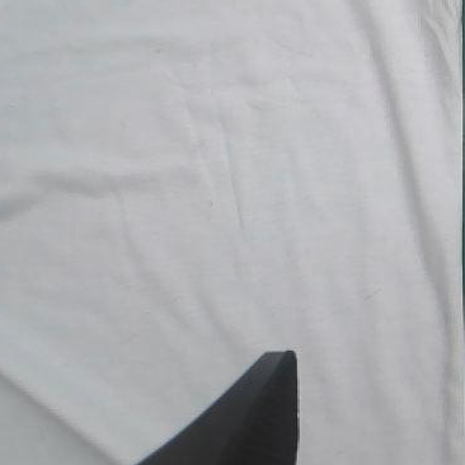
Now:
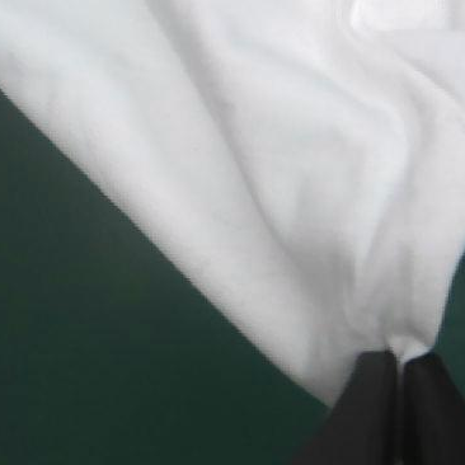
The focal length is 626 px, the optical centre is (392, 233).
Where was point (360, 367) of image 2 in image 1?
on the gripper
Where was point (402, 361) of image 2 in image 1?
on the gripper
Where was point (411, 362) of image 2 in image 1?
on the gripper
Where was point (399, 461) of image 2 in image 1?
on the gripper
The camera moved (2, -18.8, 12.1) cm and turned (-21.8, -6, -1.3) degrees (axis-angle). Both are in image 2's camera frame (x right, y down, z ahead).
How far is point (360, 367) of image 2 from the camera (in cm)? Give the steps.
Match in image 1: it moves with the camera, so can't triangulate
Depth ≈ 10.9 cm
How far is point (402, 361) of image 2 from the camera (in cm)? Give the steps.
Match in image 1: it moves with the camera, so can't triangulate
Depth ≈ 11.2 cm
